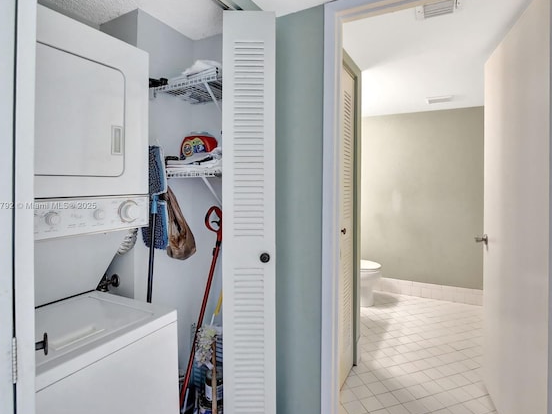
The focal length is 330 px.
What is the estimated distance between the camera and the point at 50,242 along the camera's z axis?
128 cm

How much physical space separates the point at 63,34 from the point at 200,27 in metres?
0.91

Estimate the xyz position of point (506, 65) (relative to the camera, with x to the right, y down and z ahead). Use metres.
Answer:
(1.22, -0.75, 1.68)

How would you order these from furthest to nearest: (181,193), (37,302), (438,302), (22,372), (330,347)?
(438,302), (181,193), (330,347), (37,302), (22,372)

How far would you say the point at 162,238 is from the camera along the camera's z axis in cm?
166

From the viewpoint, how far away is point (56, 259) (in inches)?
52.5

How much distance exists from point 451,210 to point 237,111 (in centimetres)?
334

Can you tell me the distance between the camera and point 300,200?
1.67m

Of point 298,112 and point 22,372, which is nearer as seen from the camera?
point 22,372

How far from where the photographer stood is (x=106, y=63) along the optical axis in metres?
1.27

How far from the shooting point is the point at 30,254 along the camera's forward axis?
0.69 meters

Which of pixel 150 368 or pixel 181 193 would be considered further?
pixel 181 193

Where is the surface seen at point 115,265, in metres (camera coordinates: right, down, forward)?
(-0.85, 0.31, 1.77)

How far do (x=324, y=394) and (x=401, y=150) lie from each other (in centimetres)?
335

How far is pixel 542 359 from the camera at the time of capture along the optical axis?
1308mm

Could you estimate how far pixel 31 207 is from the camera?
69 centimetres

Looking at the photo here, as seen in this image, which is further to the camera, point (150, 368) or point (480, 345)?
point (480, 345)

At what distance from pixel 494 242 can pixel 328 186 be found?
110 cm

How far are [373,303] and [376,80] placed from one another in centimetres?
249

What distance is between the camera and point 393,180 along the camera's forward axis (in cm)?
424

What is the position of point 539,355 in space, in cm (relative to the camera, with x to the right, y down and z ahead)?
(111, 62, 134)

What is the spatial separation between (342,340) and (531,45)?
1957mm

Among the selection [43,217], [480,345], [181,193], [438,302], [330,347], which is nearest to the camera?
[43,217]
